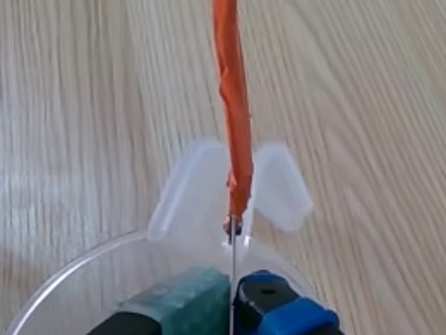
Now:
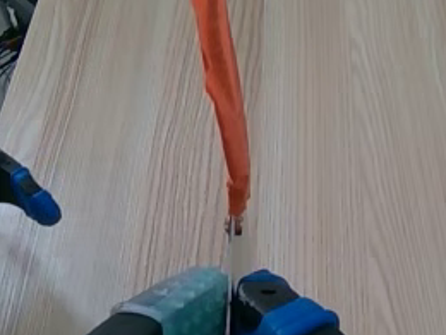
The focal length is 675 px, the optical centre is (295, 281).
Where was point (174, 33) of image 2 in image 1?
out of view
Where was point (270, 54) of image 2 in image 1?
out of view
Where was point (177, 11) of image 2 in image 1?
out of view
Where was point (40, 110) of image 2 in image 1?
out of view
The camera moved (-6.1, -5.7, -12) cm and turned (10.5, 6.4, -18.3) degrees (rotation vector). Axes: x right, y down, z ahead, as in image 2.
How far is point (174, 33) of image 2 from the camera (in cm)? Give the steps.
Same point in image 1: out of view, so can't triangulate
Depth: about 58.9 cm
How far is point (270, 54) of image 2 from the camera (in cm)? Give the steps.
Same point in image 1: out of view, so can't triangulate
Depth: about 57.8 cm
